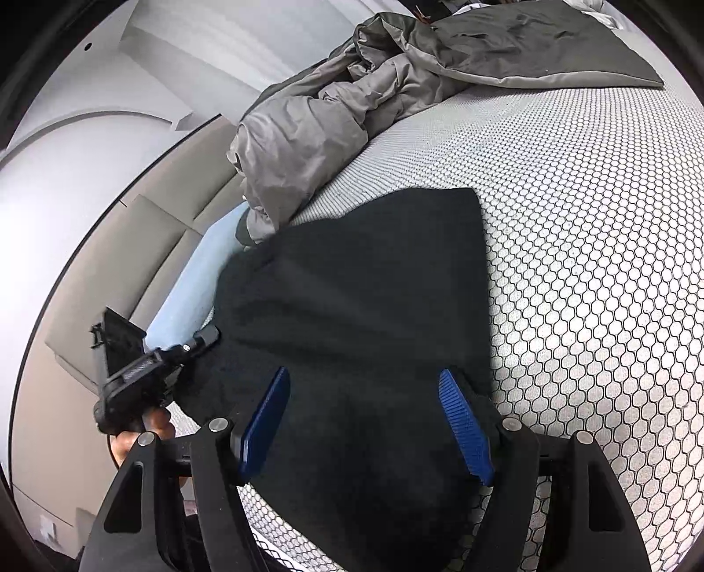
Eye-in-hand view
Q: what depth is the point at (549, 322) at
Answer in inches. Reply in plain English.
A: The point at (549, 322) sits 5.2 inches from the camera.
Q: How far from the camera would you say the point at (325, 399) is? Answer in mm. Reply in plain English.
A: Relative to the camera, the point at (325, 399) sits at a depth of 174 millimetres.
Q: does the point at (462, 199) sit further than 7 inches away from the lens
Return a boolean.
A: true
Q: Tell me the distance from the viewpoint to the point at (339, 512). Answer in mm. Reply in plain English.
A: From the lens, the point at (339, 512) is about 126 millimetres away.
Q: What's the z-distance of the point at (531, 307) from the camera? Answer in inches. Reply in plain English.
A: The depth of the point at (531, 307) is 5.8 inches.
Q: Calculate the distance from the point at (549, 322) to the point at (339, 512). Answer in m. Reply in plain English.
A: The distance from the point at (549, 322) to the point at (339, 512) is 0.168 metres.
